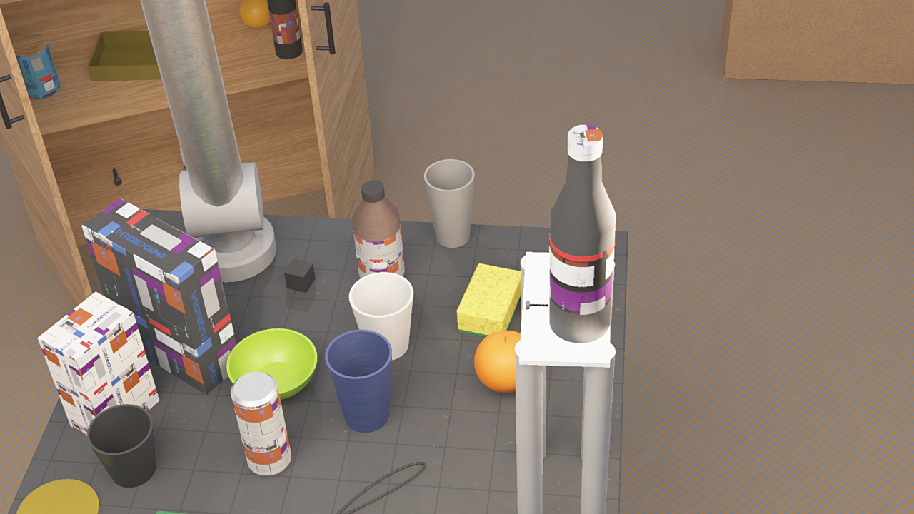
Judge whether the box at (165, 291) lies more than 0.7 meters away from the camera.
Yes.
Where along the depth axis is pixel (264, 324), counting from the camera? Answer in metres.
1.75
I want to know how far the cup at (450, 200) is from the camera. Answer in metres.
1.78
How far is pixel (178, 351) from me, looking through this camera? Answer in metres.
1.64
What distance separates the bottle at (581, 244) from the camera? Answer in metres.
1.18
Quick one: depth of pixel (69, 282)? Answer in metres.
2.73
